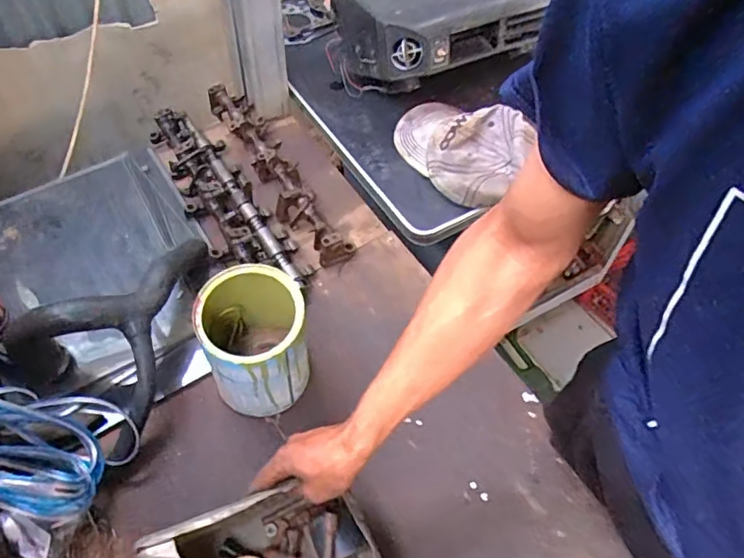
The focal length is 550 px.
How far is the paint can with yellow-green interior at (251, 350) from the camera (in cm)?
71.3
